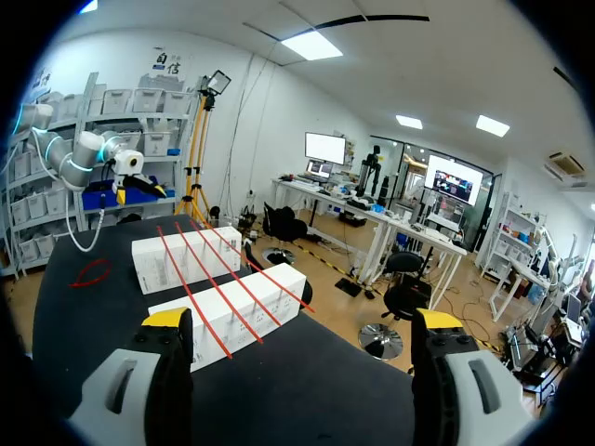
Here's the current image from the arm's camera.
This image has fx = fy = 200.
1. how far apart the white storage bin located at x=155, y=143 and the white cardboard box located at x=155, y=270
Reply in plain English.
From the white storage bin located at x=155, y=143 to the white cardboard box located at x=155, y=270 it is 63.2 in.
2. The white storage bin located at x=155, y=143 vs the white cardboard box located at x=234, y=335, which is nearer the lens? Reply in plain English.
Between the white storage bin located at x=155, y=143 and the white cardboard box located at x=234, y=335, the one closer to the camera is the white cardboard box.
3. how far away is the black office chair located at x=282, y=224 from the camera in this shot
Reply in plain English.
The depth of the black office chair located at x=282, y=224 is 75.4 in.
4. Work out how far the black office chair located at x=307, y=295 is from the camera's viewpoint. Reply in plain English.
By my estimate, the black office chair located at x=307, y=295 is 39.7 in from the camera.
